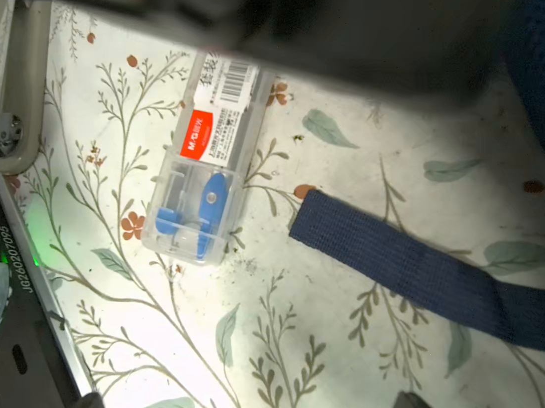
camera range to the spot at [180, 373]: 164 millimeters
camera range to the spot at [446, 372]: 147 millimeters
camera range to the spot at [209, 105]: 170 millimeters
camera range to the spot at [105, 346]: 172 millimeters
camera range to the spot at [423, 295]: 150 millimeters
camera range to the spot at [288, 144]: 179 millimeters
